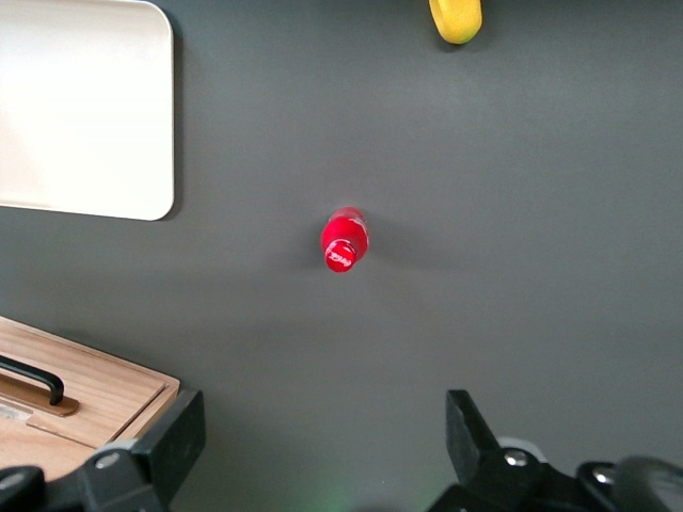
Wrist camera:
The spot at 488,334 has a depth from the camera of 22.3 in.
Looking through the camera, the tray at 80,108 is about 20.6 in away.
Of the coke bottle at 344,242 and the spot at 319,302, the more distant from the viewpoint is the spot at 319,302.
